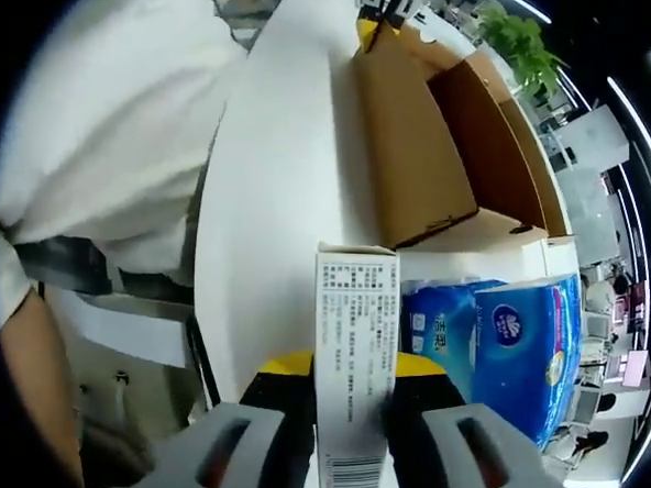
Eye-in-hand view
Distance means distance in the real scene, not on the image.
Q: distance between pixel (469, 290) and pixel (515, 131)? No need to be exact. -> roughly 0.37 m
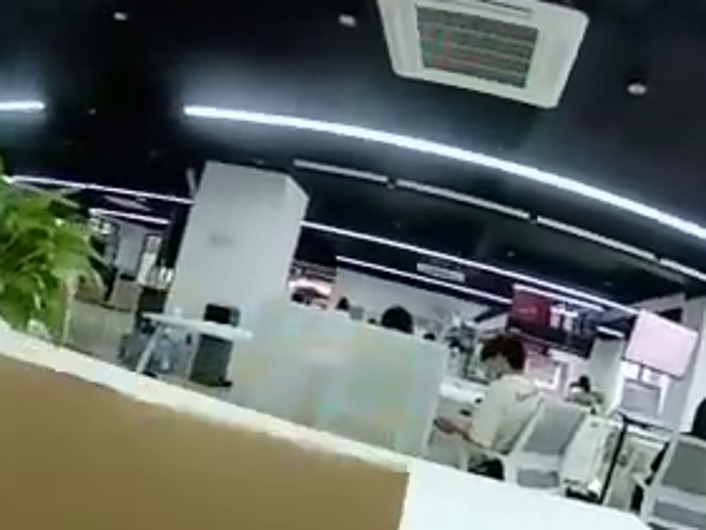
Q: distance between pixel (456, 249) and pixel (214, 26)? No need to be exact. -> roughly 2.76 m
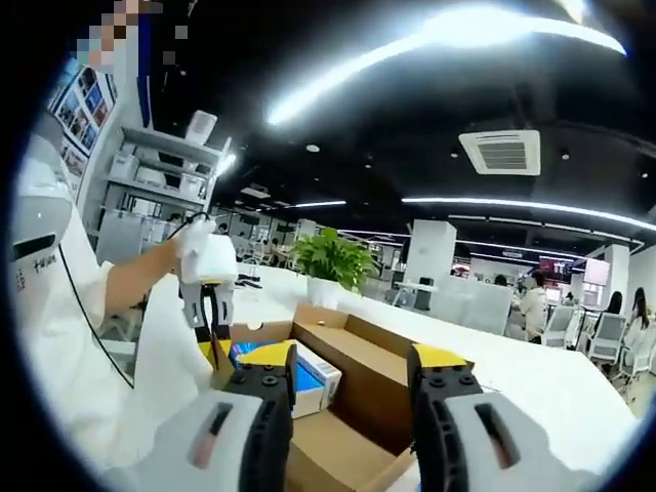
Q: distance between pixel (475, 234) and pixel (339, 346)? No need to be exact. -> roughly 5.23 m
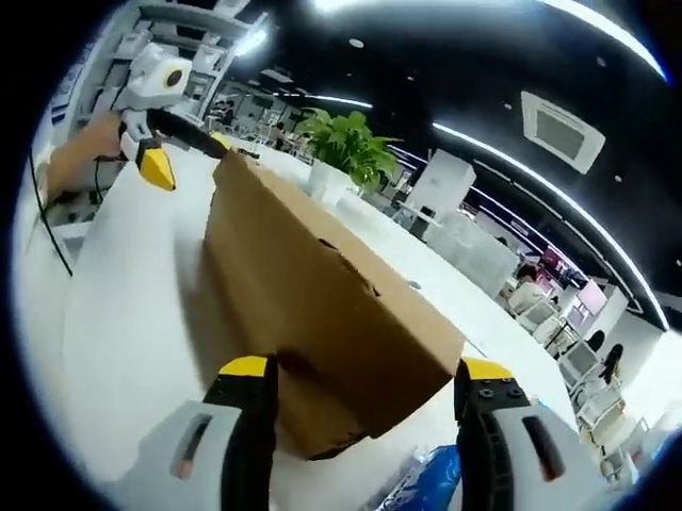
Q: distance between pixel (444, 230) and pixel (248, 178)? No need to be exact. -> roughly 1.11 m
